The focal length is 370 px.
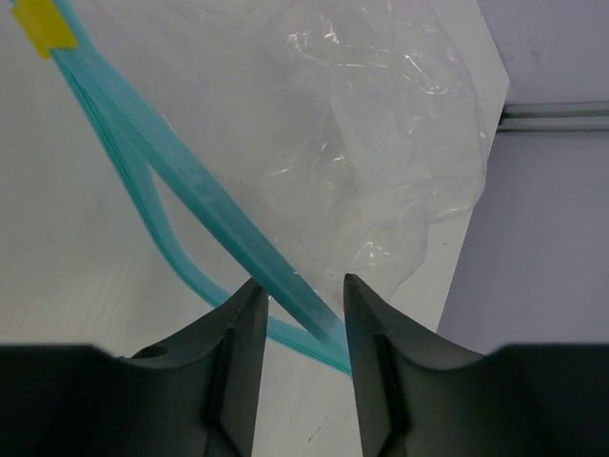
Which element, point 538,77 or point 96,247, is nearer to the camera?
point 96,247

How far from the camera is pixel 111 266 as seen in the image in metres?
0.157

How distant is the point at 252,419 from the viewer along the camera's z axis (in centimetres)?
11.1

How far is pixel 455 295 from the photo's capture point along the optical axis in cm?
49.7

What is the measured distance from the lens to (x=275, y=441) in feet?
0.835

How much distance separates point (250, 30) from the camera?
17.6cm

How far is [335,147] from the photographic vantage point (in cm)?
23.2

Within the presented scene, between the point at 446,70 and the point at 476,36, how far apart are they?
7.4cm

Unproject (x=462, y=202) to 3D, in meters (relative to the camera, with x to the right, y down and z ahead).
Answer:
(0.164, -0.032, 0.393)

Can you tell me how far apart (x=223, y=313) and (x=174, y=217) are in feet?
0.278

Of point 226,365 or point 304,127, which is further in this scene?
point 304,127

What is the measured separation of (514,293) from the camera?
0.455m

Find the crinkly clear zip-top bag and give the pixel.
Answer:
[381,143]

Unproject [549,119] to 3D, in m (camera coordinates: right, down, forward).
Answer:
(0.307, -0.144, 0.469)

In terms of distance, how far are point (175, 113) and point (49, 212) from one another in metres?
0.063

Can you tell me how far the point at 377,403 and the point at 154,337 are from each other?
13.2 cm

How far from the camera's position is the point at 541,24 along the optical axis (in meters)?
0.350

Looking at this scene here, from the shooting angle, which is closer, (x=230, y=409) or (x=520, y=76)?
(x=230, y=409)
